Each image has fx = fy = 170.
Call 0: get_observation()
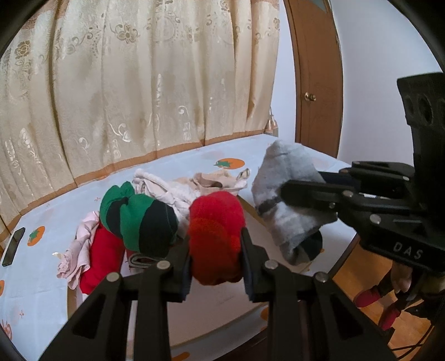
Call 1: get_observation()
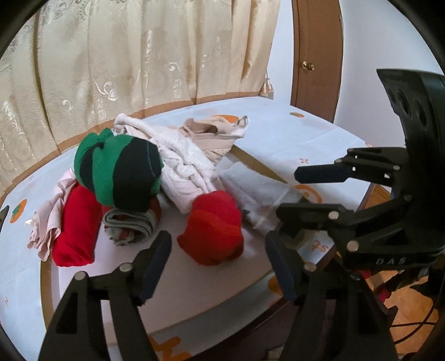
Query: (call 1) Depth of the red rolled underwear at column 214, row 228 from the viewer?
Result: 12.4cm
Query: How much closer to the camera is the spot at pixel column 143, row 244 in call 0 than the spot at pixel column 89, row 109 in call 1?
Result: 20.5cm
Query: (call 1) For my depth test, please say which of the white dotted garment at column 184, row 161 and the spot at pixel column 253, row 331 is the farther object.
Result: The white dotted garment at column 184, row 161
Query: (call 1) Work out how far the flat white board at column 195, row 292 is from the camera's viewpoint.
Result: 12.8cm
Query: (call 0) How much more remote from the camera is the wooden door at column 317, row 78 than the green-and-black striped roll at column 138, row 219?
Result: 70.9cm
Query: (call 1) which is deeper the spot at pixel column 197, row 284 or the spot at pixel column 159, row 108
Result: The spot at pixel column 159, row 108
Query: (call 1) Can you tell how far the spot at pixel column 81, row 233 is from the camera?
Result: 13.2cm
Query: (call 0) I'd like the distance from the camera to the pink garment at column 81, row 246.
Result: 15.5cm
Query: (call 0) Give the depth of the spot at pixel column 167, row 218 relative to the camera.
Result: 15.5cm
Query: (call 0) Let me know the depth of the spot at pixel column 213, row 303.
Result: 16.3cm
